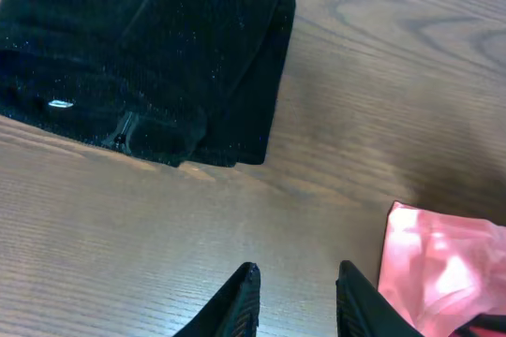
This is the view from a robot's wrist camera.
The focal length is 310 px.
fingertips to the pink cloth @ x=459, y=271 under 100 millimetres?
No
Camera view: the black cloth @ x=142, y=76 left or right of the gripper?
Left, judging by the image.
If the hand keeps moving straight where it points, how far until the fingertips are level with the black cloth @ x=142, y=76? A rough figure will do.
Approx. 23 centimetres.
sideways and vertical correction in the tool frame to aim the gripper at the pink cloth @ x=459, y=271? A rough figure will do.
Move 15 centimetres to the right and 13 centimetres down.
